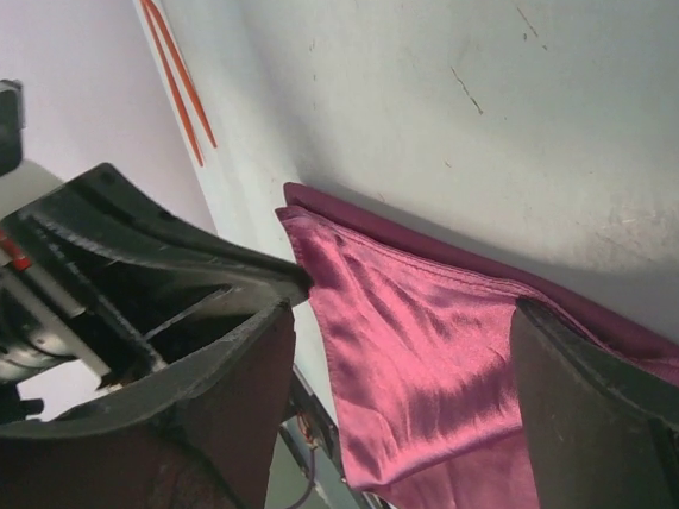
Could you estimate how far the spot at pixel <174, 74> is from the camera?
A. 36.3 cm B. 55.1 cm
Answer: B
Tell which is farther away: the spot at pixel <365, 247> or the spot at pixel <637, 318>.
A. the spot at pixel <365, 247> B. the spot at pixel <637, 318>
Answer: A
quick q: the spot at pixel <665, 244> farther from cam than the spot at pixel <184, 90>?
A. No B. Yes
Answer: A
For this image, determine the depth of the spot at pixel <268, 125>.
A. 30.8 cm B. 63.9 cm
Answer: A
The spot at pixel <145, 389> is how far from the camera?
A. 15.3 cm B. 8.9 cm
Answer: B
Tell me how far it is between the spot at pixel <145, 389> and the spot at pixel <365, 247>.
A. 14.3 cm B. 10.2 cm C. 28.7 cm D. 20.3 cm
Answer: A
